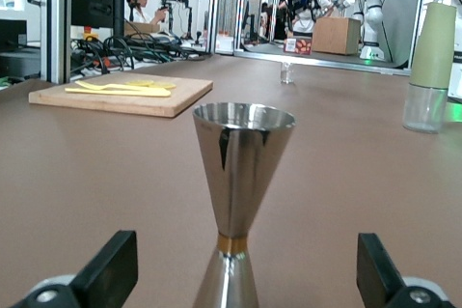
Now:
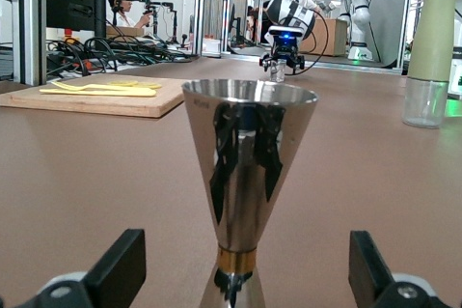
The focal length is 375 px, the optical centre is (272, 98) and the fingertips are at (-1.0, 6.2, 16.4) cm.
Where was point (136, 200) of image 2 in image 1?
[152, 194]
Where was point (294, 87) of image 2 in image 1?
[280, 110]
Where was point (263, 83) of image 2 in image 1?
[256, 106]
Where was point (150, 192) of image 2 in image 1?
[164, 187]
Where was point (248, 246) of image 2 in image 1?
[240, 233]
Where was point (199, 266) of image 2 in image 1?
[204, 249]
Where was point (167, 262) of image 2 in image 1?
[178, 247]
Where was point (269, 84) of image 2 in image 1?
[261, 107]
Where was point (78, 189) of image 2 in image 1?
[102, 183]
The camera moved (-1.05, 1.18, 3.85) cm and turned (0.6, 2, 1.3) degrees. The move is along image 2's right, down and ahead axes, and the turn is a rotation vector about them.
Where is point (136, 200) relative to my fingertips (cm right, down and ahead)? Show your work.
Same point in image 1: (152, 194)
Lens distortion: small
Without the rotation = (152, 194) rotated by (-0.6, -2, -1.3) degrees = (139, 202)
Shift in x = 139 - 136 = 3 px, too small to triangulate
Depth ≈ 28.7 cm
Right of the camera = (x - centre x) × depth / focal length = (136 - 272) × 28.7 / 375 = -10.4 cm
Down from the camera = (y - centre y) × depth / focal length = (200 - 98) × 28.7 / 375 = 7.8 cm
Offset = (right, down, depth) - fingertips = (-10.4, 7.8, 28.7) - (-1.0, 6.2, 16.4) = (-9.4, 1.6, 12.3) cm
Between the fingers? no
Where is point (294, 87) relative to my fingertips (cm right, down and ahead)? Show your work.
Same point in image 1: (280, 110)
Lens distortion: small
Without the rotation = (280, 110) rotated by (-0.6, -2, -1.3) degrees = (267, 114)
Shift in x = 267 - 294 = -27 px
Pixels from centre = 267 - 272 = -5 px
Depth = (focal length × move right - pixels from centre × move ahead) / shift = (375 × (-1.05) - (-5) × 3.85) / (-27) = (-393.75 - (-19.25)) / (-27) = -374.5 / (-27) = 13.9 cm
Right of the camera = (x - centre x) × depth / focal length = (294 - 272) × 13.9 / 375 = 0.8 cm
Down from the camera = (y - centre y) × depth / focal length = (87 - 98) × 13.9 / 375 = -0.4 cm
Offset = (right, down, depth) - fingertips = (0.8, -0.4, 13.9) - (-1.0, 6.2, 16.4) = (1.8, -6.6, -2.5) cm
Between the fingers? no
